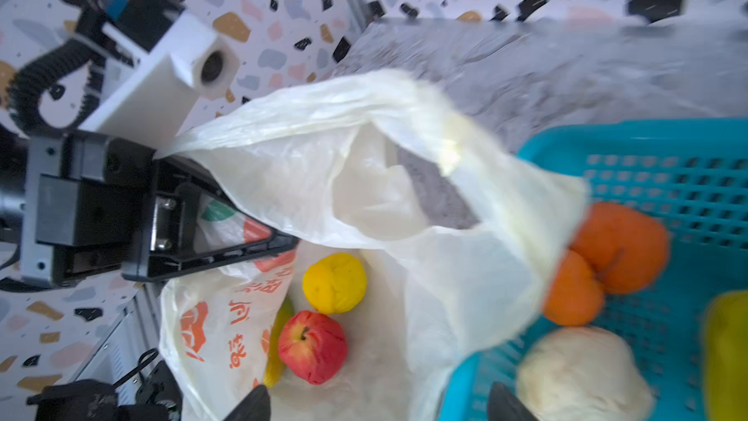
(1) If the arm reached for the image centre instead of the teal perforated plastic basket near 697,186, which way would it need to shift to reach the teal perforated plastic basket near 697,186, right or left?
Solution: Right
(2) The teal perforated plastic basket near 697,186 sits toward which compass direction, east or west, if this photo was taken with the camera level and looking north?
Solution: East
